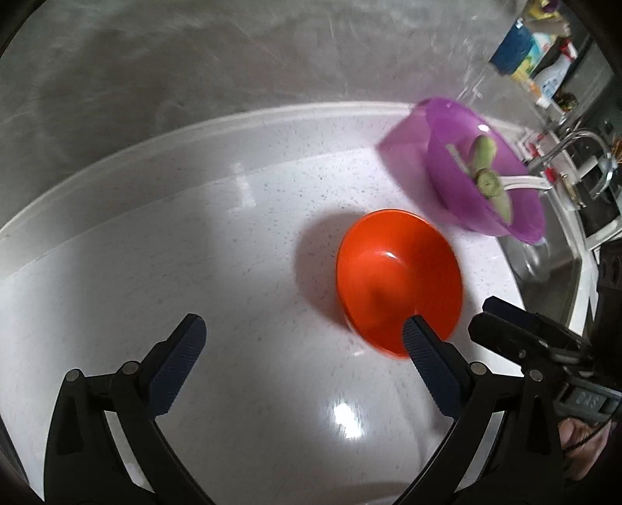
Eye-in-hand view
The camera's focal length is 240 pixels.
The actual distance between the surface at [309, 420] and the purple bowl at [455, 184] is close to 0.26 m.
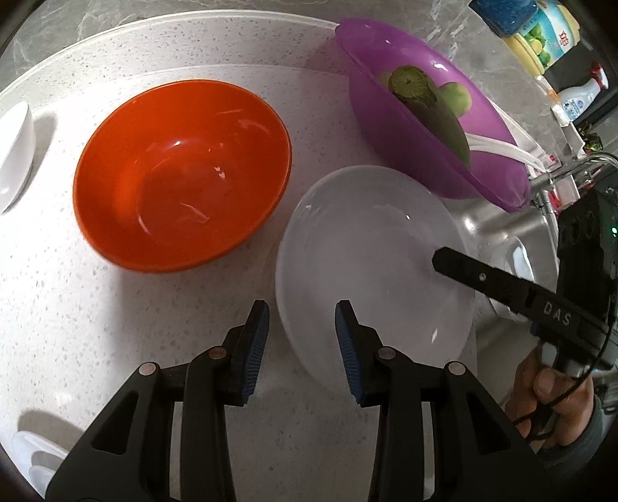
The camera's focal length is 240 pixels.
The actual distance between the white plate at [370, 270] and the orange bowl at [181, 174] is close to 0.13 m.
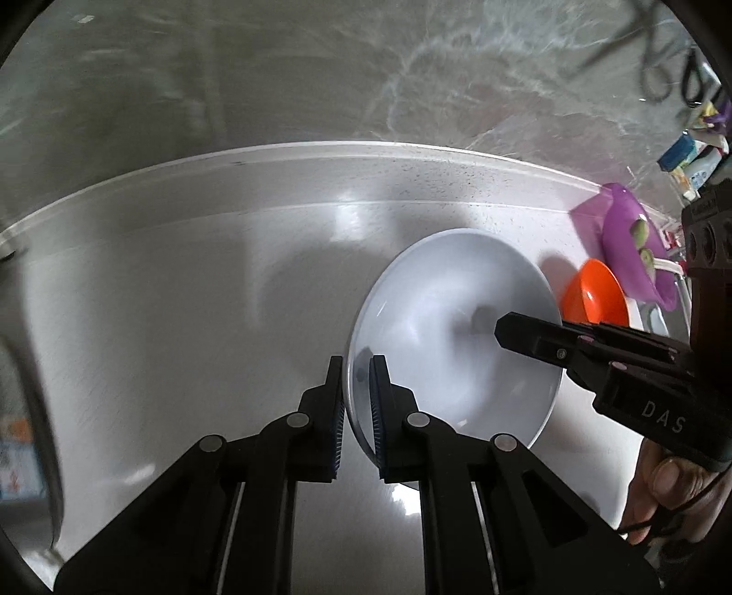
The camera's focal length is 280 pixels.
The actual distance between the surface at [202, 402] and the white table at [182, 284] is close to 0.09 m.
